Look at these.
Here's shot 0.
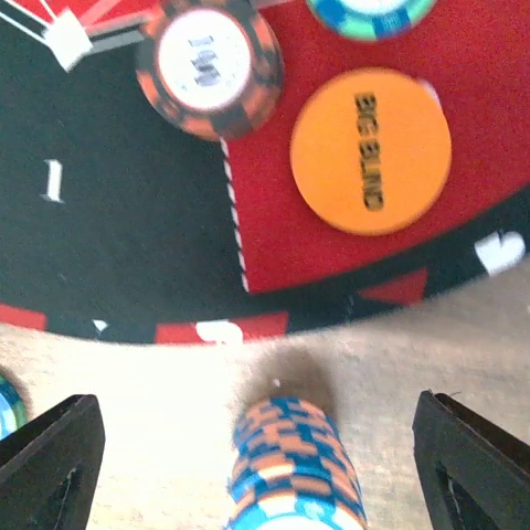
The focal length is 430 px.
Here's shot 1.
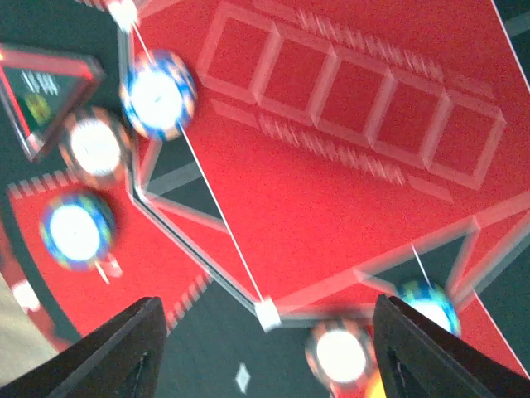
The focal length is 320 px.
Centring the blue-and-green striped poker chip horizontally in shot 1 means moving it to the right.
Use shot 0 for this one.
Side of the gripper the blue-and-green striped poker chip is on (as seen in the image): right
